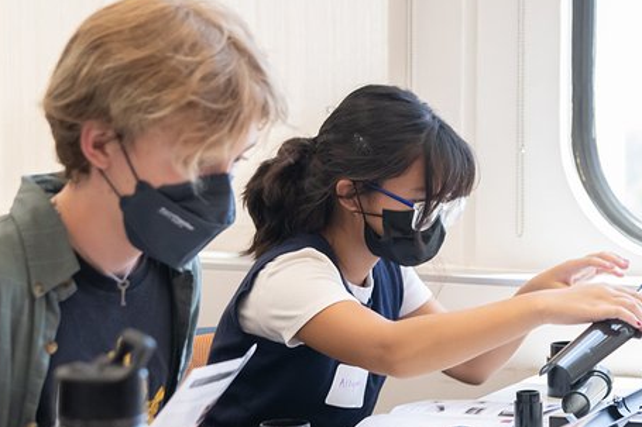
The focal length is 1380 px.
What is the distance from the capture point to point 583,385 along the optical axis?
2.13 m

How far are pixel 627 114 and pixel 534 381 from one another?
0.71 meters

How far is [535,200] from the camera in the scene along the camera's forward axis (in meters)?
2.96

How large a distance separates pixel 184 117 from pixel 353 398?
0.91 metres

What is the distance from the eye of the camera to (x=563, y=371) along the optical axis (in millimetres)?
1860

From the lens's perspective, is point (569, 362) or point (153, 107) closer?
point (153, 107)

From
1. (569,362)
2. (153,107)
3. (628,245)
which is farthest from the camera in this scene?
(628,245)

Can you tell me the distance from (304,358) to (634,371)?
83cm

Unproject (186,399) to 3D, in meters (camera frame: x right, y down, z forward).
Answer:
(-0.14, 0.19, 1.42)

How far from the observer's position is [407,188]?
2.23 m

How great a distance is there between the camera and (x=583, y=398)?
2105 millimetres

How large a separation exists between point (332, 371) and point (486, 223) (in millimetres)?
828

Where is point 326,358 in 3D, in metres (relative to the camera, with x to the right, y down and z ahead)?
(0.01, 0.24, 2.30)

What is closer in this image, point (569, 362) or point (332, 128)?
point (569, 362)

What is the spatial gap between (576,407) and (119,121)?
0.88 metres

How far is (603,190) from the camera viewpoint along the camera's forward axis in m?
2.96

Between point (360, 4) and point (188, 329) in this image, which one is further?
point (360, 4)

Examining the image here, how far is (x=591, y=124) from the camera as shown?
9.67 ft

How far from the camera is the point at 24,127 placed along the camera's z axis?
3560 millimetres

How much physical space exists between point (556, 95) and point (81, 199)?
1.47 metres

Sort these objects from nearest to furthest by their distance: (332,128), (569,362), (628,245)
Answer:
(569,362) → (332,128) → (628,245)

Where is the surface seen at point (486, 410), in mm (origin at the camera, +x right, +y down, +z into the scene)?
(277, 332, 2305)

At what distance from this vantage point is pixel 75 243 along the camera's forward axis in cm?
170
